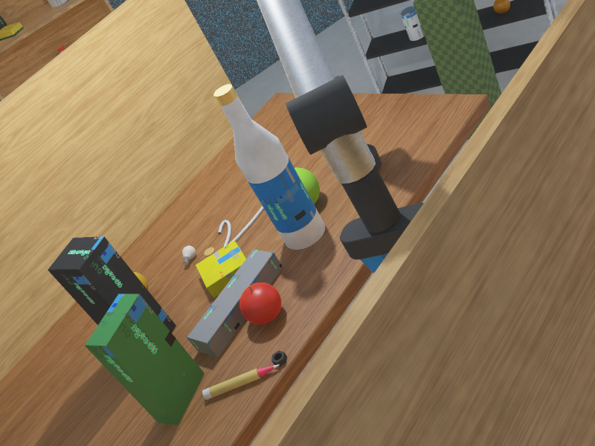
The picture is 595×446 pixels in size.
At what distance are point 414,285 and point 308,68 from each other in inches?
9.84

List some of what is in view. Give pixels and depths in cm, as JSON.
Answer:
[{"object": "bulb", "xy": [188, 254], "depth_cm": 127.2}, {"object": "marker", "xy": [236, 382], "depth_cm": 98.9}]

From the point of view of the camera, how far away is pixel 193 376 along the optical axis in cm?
102.7

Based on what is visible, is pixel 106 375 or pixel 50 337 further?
pixel 50 337

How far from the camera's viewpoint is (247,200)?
53.46 inches

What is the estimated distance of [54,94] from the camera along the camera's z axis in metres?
1.43

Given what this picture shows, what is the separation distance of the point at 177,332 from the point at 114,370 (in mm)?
221

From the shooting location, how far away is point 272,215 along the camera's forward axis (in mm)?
1137

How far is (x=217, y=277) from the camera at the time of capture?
1166 mm

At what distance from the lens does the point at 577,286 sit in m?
0.87

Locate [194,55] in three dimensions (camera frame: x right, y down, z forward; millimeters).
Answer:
(-247, -402, 1669)

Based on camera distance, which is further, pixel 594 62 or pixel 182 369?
pixel 182 369

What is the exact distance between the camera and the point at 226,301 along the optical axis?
1.09 m

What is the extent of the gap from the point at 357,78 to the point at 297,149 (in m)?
1.88

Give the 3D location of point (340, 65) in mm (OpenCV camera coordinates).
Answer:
(208, -768, 3382)

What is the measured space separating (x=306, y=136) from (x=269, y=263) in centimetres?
48.4

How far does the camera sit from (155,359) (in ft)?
3.16

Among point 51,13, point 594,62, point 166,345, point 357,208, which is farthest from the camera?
point 51,13
